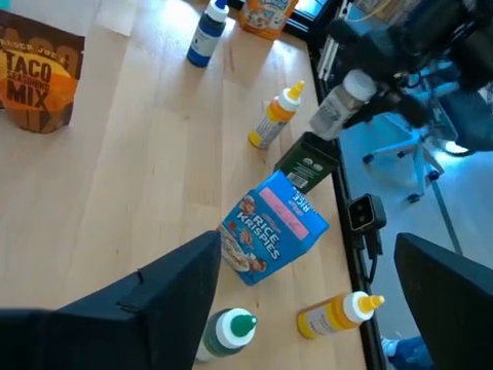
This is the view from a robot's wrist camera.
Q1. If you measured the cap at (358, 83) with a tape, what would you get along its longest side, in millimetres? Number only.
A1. 43

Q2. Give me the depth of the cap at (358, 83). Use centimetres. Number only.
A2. 42.8

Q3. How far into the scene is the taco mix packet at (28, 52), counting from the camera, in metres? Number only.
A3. 0.274

